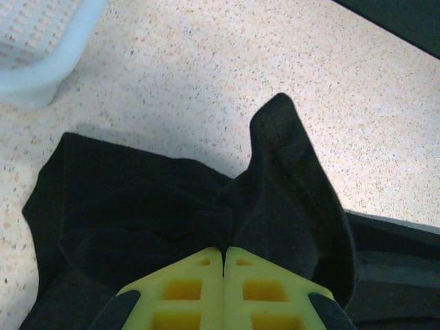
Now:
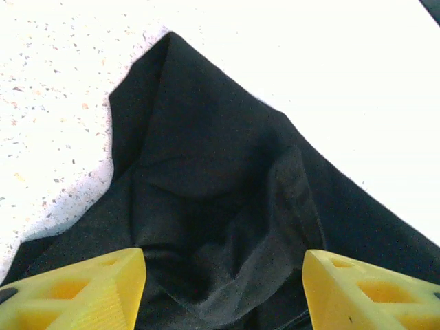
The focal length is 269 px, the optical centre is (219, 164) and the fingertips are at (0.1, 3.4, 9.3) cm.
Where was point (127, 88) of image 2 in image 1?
[40, 196]
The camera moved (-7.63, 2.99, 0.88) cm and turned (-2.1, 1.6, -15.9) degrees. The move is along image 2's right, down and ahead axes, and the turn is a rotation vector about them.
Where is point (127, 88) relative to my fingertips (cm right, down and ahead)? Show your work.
In image 1: (40, 196)
Lens distortion: small
Corrected for the turn = (40, 196) rotated by (2.1, -1.6, 15.9) degrees = (28, 135)
Shift in x = 28 − 127 = -99 px
Pixels from centre = 28 − 219 = -191 px
Depth = (focal length × move right − pixels from centre × move ahead) ÷ shift = (269 × (-7.63) − (-191) × 0.88) ÷ (-99) = (-2052.47 − (-168.08)) ÷ (-99) = -1884.39 ÷ (-99) = 19.0 cm
Right of the camera = (x − centre x) × depth ÷ focal length = (127 − 219) × 19.0 ÷ 269 = -6.5 cm
Down from the camera = (y − centre y) × depth ÷ focal length = (88 − 164) × 19.0 ÷ 269 = -5.4 cm
Offset = (right, down, depth) − fingertips = (-6.5, -5.4, 19.0) − (0.1, 3.4, 9.3) = (-6.6, -8.8, 9.7) cm
Between the fingers? no
